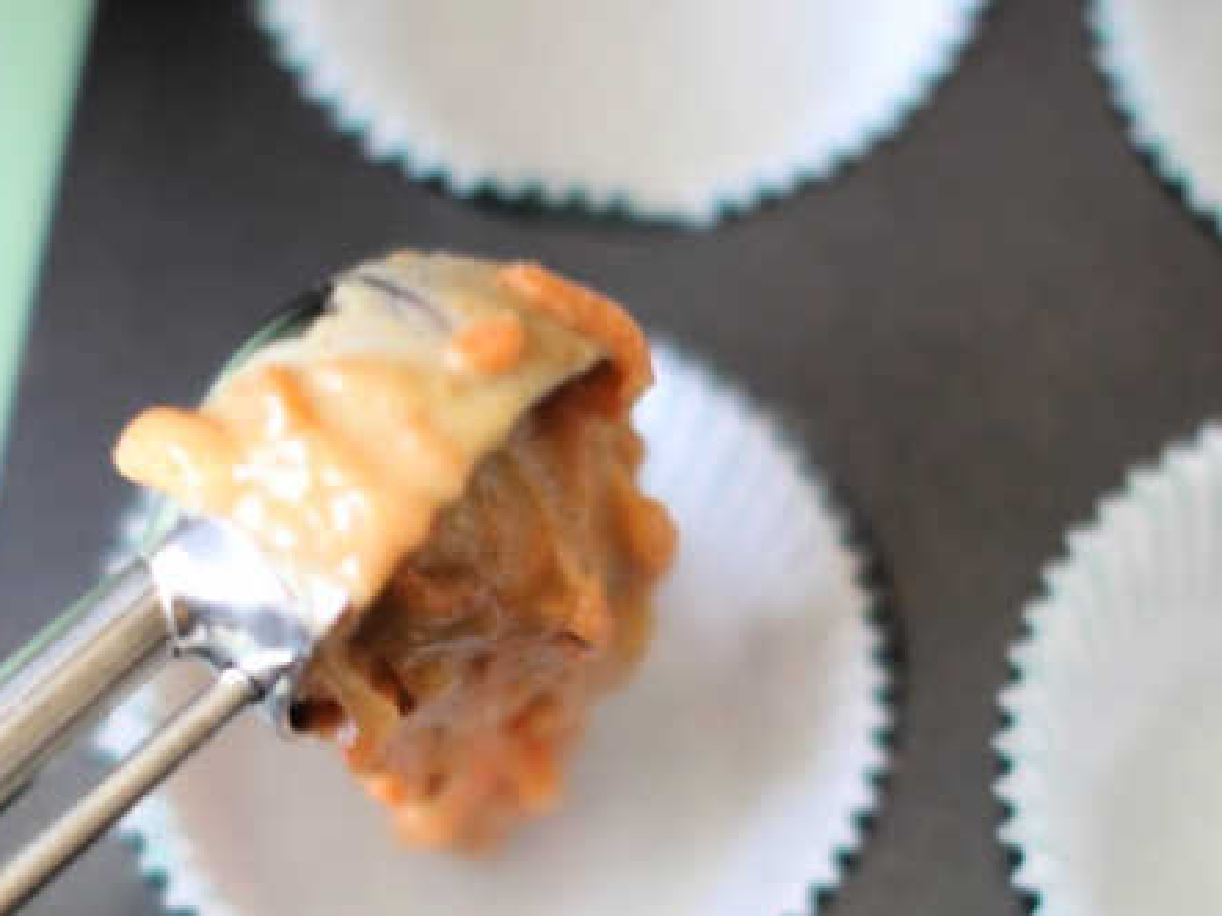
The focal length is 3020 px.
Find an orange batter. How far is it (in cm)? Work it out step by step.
Location: (442, 520)
Edges: (382, 260), (508, 823)
Apparent size = √((508 - 382)² + (823 - 260)²) = 577 px
Real size ≈ 4.5 cm
Depth = focal length × real size / apparent size = 3020 × 4.5 / 577 = 23.6 cm
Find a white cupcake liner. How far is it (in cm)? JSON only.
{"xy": [635, 809], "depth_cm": 28.3}
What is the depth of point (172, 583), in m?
0.23
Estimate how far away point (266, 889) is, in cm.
27.0
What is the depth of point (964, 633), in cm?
27.4
